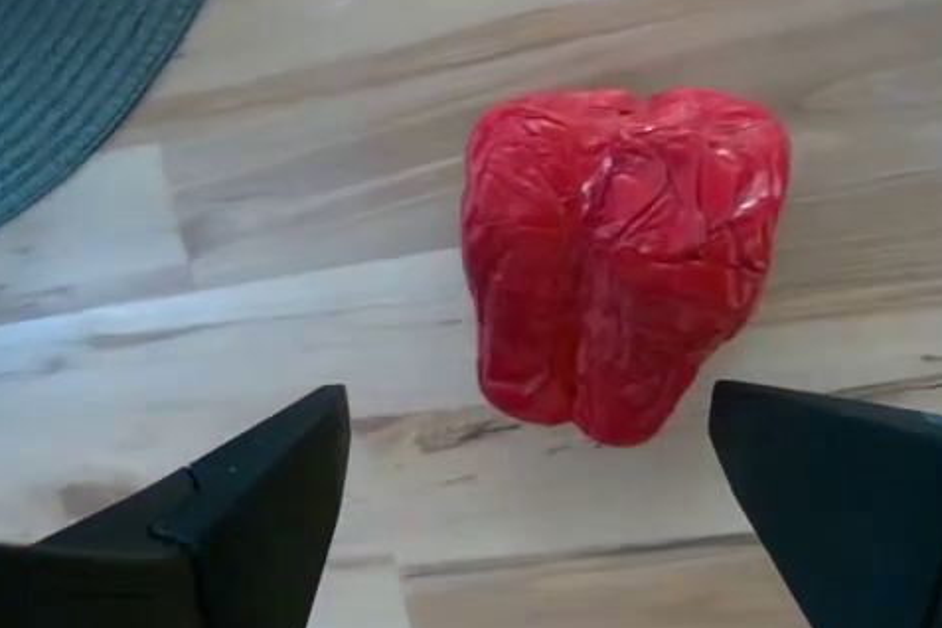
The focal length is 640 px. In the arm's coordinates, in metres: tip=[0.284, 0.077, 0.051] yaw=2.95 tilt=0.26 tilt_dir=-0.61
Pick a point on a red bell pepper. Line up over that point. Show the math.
Red bell pepper: pixel (625, 289)
Where the gripper would land: (548, 369)
Offset right in the image ≈ 0.013 m
Offset up in the image ≈ 0.020 m
Image right, in the arm's axes = (cos(yaw), sin(yaw)) = (cos(2.95), sin(2.95)) = (-0.982, 0.190)
Image up, in the arm's axes = (-sin(yaw), cos(yaw)) = (-0.190, -0.982)
Move = offset right × image right + offset up × image up = 0.013 × (-0.982, 0.190) + 0.020 × (-0.190, -0.982) = (-0.017, -0.017) m
Target = tip + move = (0.284, 0.077) + (-0.017, -0.017) = (0.267, 0.060) m
Distance to move = √((-0.017)² + (-0.017)²) = 0.024 m
Lined up already (within 0.02 m)? 0.024 ≥ 0.02, so no
